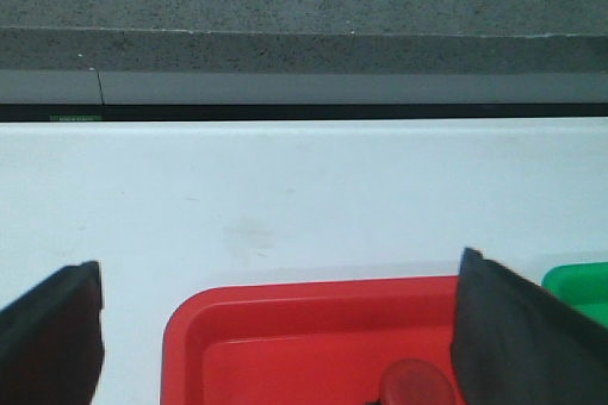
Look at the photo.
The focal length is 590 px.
Q: From the wrist camera's point of view, how high or low is the red tray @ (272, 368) relative to the gripper's aim?
A: Down 180 mm.
Q: Determine whether the red button is positioned to the right of the gripper in the frame.
A: Yes.
Q: How far does the hand need to go straight ahead to be even with the red button?
A: 134 mm.
Q: Guess how far the red tray is from the lens.
A: 374 mm.
